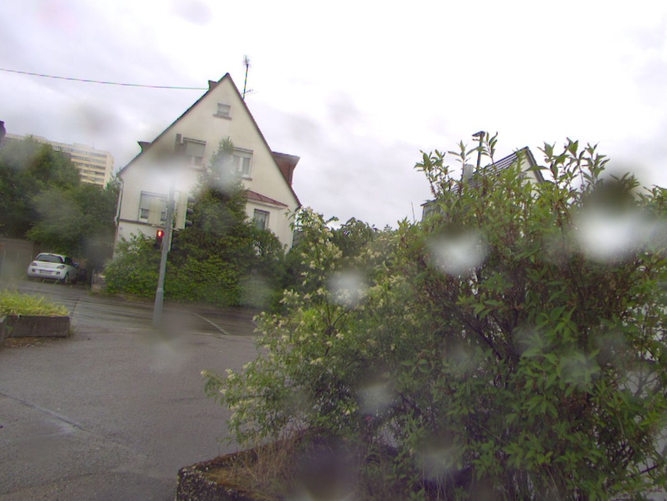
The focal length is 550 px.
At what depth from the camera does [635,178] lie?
2.12 m

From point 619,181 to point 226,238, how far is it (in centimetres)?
2417

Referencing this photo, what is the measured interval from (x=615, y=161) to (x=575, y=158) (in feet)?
0.66

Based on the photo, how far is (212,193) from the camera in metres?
26.0

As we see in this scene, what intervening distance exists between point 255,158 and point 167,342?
19481 mm

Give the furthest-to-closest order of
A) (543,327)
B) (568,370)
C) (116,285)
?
(116,285) > (543,327) > (568,370)

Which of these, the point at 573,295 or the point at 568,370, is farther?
the point at 573,295

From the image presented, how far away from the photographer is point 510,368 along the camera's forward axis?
88.1 inches

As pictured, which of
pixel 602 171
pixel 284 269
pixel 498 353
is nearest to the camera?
pixel 602 171

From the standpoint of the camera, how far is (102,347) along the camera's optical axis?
29.0ft

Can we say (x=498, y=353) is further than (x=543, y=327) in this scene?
Yes

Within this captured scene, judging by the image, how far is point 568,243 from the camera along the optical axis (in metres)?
1.89

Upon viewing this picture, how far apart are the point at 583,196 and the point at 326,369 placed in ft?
23.6

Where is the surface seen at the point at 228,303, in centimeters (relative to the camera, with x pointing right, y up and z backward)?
(-460, -231, -2521)

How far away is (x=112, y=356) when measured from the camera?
319 inches

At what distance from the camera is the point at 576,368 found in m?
1.81

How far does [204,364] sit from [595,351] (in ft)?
22.6

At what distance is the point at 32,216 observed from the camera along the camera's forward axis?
3932cm

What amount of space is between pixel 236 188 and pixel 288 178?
163 inches

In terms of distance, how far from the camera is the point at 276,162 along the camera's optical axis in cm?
2903

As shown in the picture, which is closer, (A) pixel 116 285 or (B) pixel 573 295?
(B) pixel 573 295

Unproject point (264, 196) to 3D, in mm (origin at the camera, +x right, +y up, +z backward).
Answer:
(-3402, 2594, -28870)

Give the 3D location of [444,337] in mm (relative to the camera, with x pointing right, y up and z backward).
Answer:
(521, -392, -2530)
